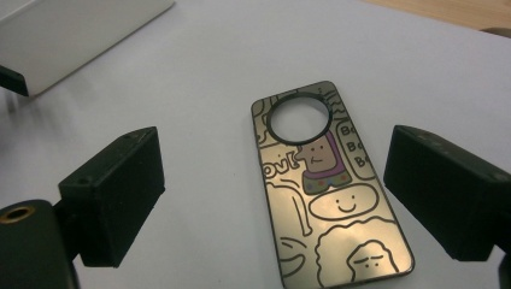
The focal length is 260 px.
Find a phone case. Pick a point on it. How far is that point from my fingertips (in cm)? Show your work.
Where the fingertips would meet: at (275, 159), depth ≈ 11.2 cm
Phone case: at (341, 245), depth ≈ 16.2 cm
Forward = object depth − fingertip depth = 16.2 − 11.2 = 5.0 cm
Right of the fingertips ≈ 4.5 cm
Down from the fingertips ≈ 5.6 cm
Total distance = √(forward² + right² + down²) = √(5.0² + 4.5² + 5.6²) = 8.8 cm
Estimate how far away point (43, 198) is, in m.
0.263
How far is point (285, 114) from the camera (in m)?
0.242
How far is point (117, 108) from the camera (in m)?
0.315
